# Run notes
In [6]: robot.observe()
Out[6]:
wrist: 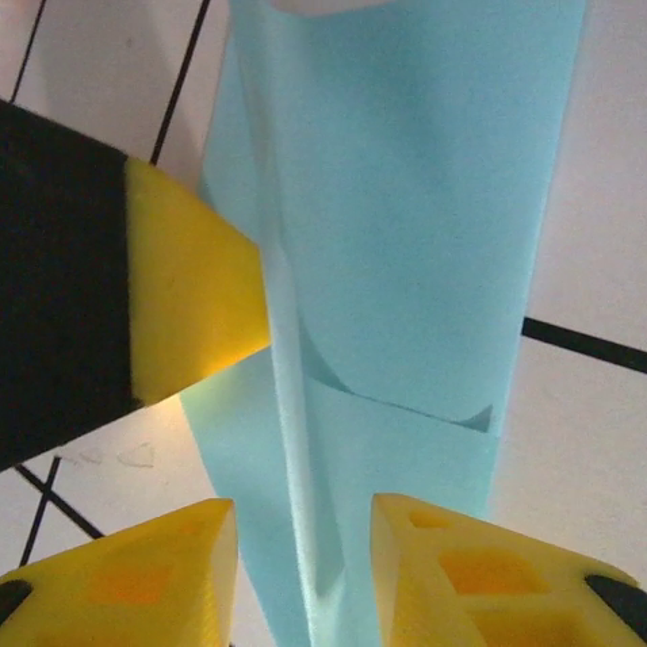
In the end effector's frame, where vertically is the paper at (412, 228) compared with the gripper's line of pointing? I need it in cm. 3.8 centimeters up
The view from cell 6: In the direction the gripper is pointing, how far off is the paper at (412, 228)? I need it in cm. Approximately 5.3 centimeters
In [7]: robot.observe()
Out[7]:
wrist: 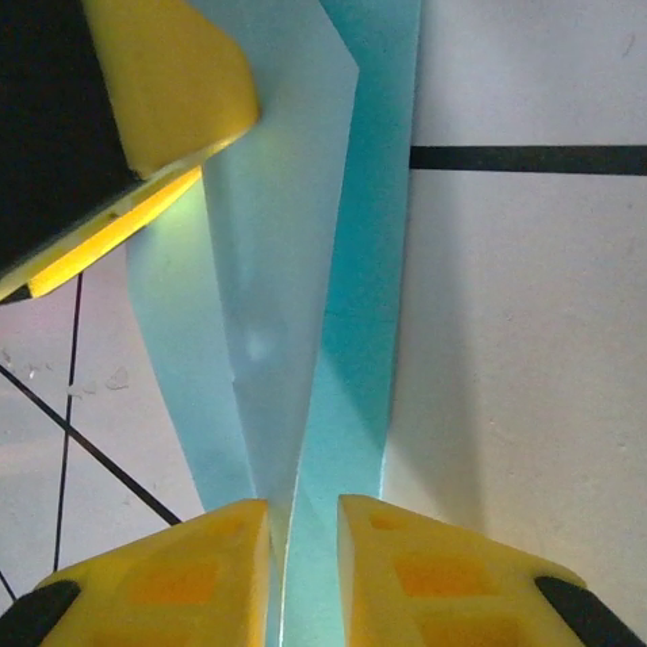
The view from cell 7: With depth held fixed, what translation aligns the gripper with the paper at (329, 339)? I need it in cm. 0.6 centimeters right / 2.3 centimeters up
